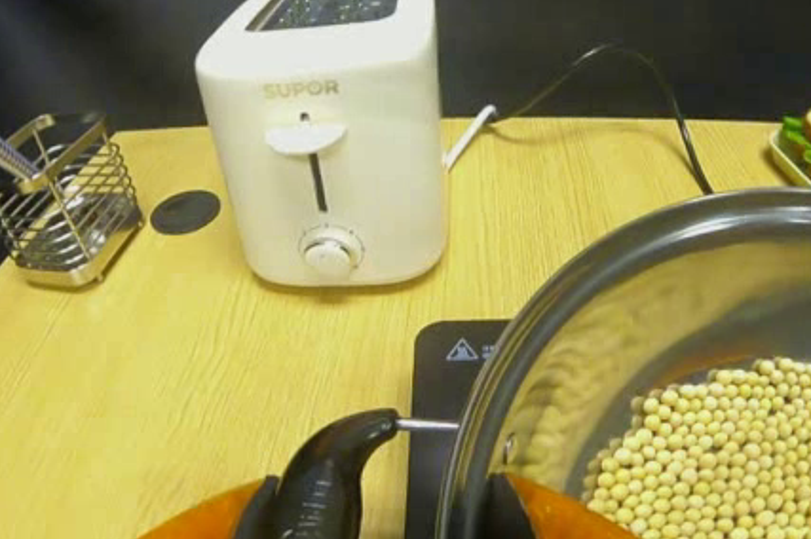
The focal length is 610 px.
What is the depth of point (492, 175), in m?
0.434
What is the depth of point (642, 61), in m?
0.529
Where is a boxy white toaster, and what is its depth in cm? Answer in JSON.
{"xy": [312, 65], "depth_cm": 24.6}
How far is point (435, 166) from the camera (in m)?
0.303
